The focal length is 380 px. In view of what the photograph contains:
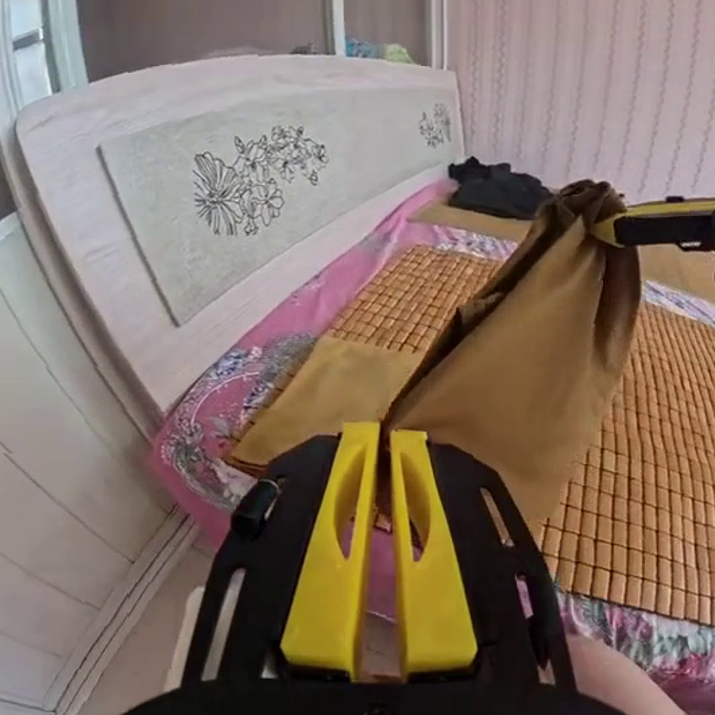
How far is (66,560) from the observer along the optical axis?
69.9cm

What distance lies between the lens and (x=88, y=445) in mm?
749

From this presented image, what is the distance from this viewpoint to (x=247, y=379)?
763mm

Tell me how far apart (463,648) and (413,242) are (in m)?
1.246

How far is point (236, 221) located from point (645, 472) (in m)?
0.945

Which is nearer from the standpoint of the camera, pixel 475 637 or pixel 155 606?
pixel 475 637

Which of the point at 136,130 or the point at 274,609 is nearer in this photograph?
the point at 274,609

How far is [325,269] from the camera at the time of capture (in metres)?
1.091

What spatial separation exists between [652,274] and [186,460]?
149.7 cm

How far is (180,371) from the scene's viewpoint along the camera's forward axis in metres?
0.745

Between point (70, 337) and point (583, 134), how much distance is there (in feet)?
6.779

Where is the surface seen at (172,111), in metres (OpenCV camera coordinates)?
(-0.346, -0.466, 0.593)

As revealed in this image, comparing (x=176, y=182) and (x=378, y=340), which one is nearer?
(x=176, y=182)

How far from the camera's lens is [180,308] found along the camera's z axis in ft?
2.362

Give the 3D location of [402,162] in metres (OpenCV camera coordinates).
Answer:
(0.156, -0.741, 1.353)

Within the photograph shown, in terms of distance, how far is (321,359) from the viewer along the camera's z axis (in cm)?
74.4

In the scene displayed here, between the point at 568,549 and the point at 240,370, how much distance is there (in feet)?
2.269

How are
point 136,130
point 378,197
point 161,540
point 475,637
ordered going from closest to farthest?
point 475,637 → point 136,130 → point 161,540 → point 378,197

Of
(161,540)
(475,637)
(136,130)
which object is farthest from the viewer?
(161,540)

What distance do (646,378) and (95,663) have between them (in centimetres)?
168.2

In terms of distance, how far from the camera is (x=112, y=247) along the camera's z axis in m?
0.578

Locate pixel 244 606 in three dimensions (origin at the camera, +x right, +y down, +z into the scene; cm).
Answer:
(-2.3, 4.6, 6.1)

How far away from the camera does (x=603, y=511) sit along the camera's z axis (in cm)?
48.1
